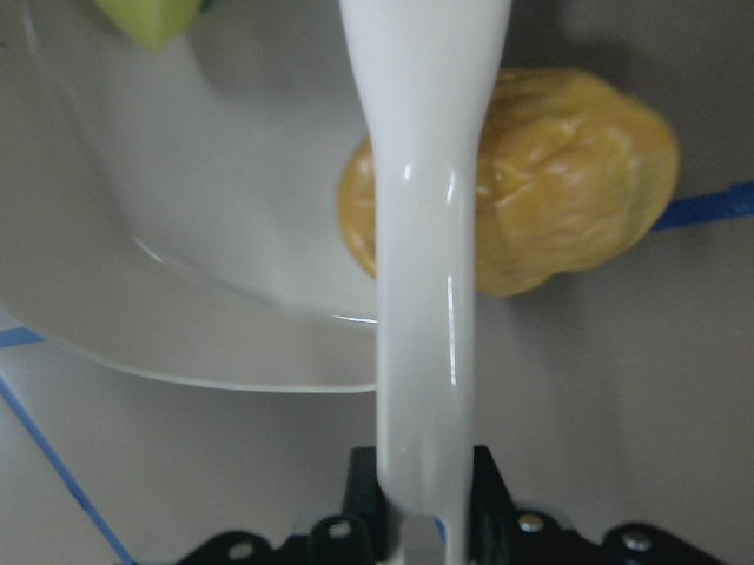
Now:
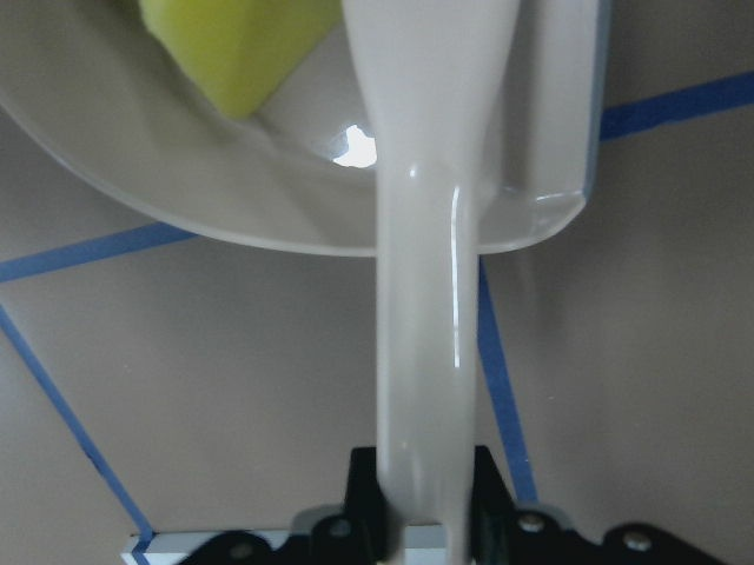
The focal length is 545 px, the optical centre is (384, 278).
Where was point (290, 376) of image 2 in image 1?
[242, 436]
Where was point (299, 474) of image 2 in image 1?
[256, 519]
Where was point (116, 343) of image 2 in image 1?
[92, 402]
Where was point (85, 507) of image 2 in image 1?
[73, 538]
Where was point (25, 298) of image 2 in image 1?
[14, 363]
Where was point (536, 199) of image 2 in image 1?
hidden
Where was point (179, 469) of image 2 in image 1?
[152, 509]
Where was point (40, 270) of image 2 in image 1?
[26, 340]
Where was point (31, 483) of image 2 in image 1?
[25, 515]
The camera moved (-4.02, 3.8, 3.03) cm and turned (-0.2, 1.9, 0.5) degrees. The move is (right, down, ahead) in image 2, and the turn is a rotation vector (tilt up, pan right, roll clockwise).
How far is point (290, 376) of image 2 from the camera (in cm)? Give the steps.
Match in image 1: (242, 436)
Lens distortion: small
Corrected for the turn = (242, 436) rotated by (0.2, -1.9, -0.5) degrees = (224, 437)
Shift in x = 224 − 290 = -66 px
Pixels from centre = 224 − 384 = -160 px
Depth = (focal length × move right − pixels from centre × move ahead) / shift = (545 × (-4.02) − (-160) × 3.03) / (-66) = (-2190.9 − (-484.8)) / (-66) = -1706.1 / (-66) = 25.8 cm
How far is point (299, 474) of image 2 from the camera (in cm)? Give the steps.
Match in image 1: (256, 519)
Lens distortion: small
Corrected for the turn = (256, 519) rotated by (0.2, -1.9, -0.5) degrees = (239, 520)
Shift in x = 239 − 299 = -60 px
Pixels from centre = 239 − 384 = -145 px
Depth = (focal length × move right − pixels from centre × move ahead) / shift = (545 × (-4.02) − (-145) × 3.03) / (-60) = (-2190.9 − (-439.35)) / (-60) = -1751.55 / (-60) = 29.2 cm
